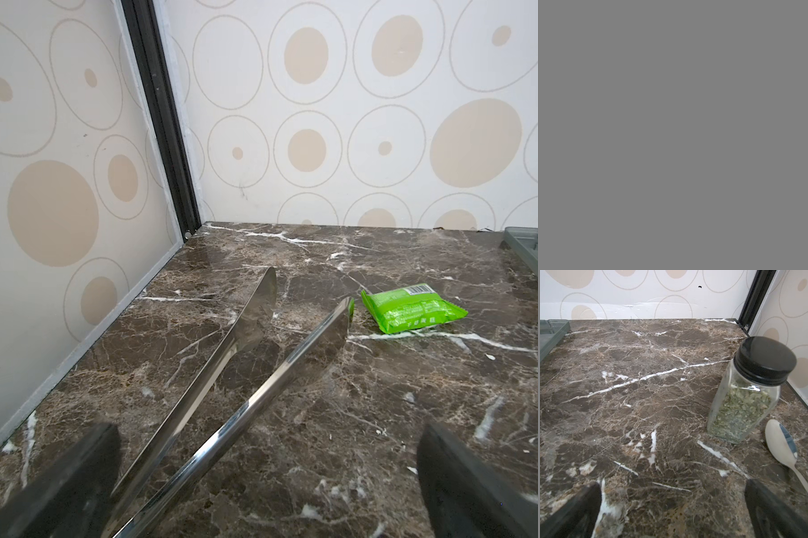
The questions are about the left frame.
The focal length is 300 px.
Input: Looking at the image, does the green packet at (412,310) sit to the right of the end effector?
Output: yes
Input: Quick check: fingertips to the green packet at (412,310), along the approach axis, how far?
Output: approximately 6.6 inches
